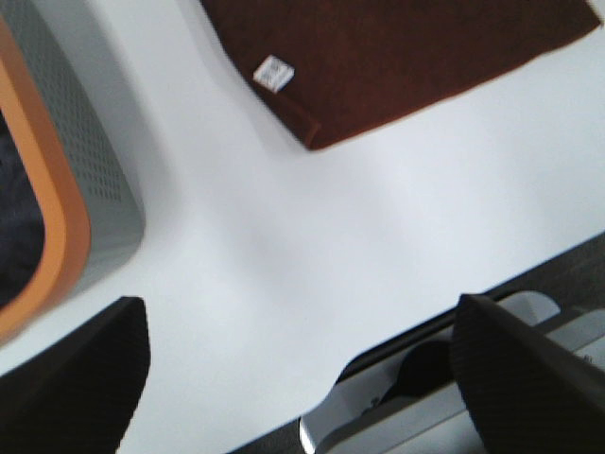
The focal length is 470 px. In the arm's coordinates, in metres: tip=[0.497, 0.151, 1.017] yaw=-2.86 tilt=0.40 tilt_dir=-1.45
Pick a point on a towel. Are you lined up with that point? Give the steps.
Towel: pixel (397, 57)
Where the gripper would land: (270, 253)
Gap right in the image ≈ 0.113 m
Gap up in the image ≈ 0.181 m
Image right, in the arm's axes = (cos(yaw), sin(yaw)) = (cos(-2.86), sin(-2.86)) = (-0.961, -0.278)
Image up, in the arm's axes = (-sin(yaw), cos(yaw)) = (0.278, -0.961)
Move = gap right × image right + gap up × image up = 0.113 × (-0.961, -0.278) + 0.181 × (0.278, -0.961) = (-0.058, -0.205) m
Goal = tip + move = (0.497, 0.151) + (-0.058, -0.205) = (0.439, -0.054) m
Length of the move = √((-0.058)² + (-0.205)²) = 0.213 m
Lined up (within 0.02 m)? 0.213 ≥ 0.02, so no
